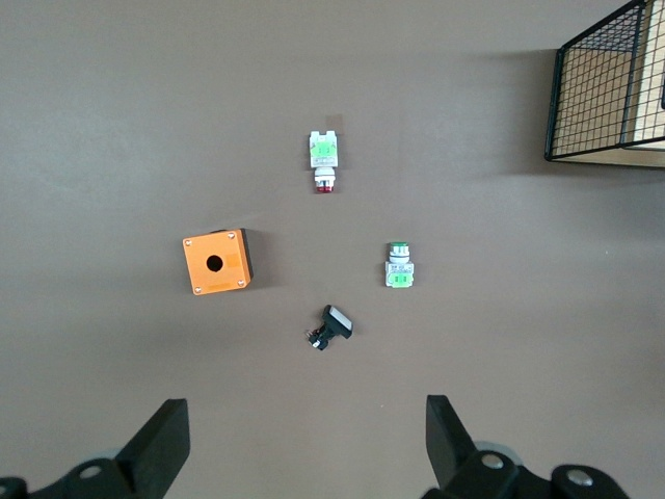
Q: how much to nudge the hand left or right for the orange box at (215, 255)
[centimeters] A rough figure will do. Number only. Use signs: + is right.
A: -15
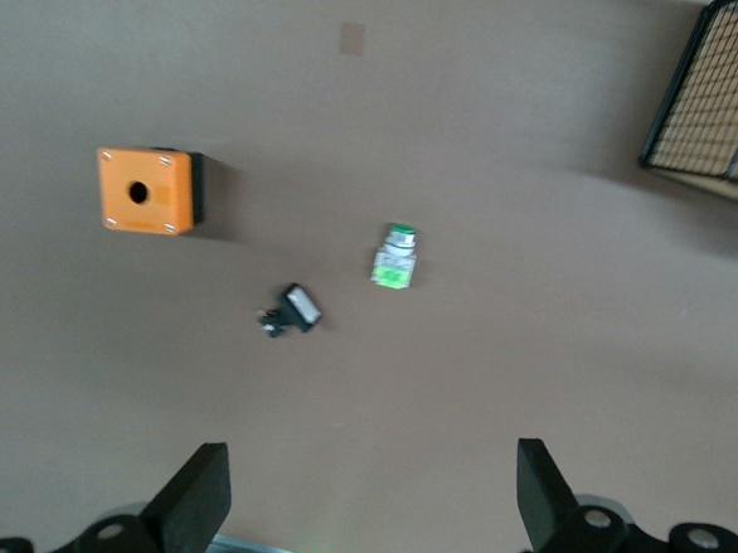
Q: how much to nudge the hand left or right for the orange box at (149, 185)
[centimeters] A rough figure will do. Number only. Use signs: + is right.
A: -23
